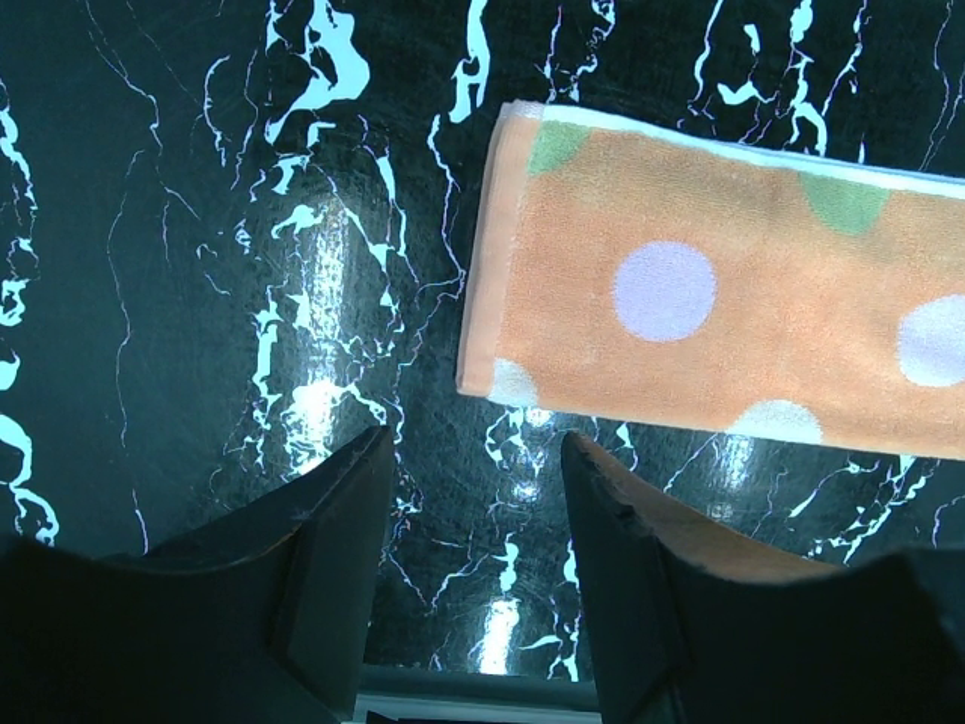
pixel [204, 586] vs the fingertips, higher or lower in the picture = Lower.
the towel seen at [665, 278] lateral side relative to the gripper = Right.
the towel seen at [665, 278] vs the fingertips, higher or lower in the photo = Higher.
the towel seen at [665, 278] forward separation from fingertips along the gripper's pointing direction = 4.3 in.
